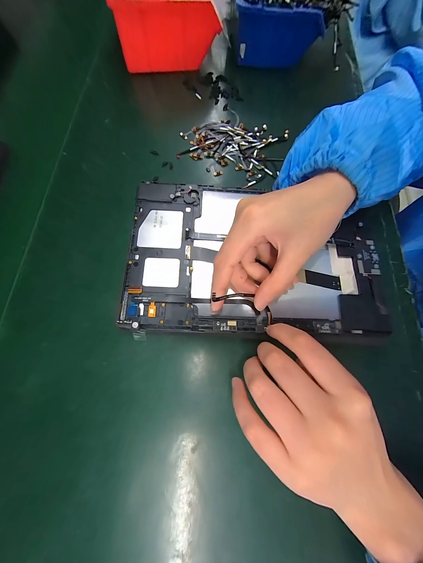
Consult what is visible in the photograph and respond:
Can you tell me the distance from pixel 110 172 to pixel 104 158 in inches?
0.93

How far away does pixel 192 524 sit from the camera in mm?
147

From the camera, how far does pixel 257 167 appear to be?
25.0 cm

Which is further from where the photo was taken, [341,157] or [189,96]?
[189,96]

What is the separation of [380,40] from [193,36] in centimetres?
58.9

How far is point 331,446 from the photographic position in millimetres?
110

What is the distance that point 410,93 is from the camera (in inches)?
7.52

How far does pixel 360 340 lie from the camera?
185 mm

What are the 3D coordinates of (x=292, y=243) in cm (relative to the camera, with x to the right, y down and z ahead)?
(6.1, -2.9, 15.2)

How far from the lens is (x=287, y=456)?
116 millimetres

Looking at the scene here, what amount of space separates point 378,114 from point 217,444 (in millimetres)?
305

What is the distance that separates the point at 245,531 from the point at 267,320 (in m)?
0.154

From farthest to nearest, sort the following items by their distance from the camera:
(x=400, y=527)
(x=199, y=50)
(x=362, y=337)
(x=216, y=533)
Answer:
1. (x=199, y=50)
2. (x=362, y=337)
3. (x=216, y=533)
4. (x=400, y=527)

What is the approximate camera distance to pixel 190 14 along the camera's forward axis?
0.236 metres

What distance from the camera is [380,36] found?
1.644 feet

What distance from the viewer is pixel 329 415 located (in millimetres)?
113

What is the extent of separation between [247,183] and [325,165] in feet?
0.318

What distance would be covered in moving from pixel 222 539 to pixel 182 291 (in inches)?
7.31

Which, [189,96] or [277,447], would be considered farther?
[189,96]

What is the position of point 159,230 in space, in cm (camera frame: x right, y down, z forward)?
(-5.2, -5.1, 20.2)

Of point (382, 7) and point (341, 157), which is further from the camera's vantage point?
point (382, 7)

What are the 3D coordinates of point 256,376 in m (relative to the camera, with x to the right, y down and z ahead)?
(0.030, 0.063, 0.135)

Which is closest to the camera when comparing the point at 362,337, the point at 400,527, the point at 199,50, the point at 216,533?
the point at 400,527
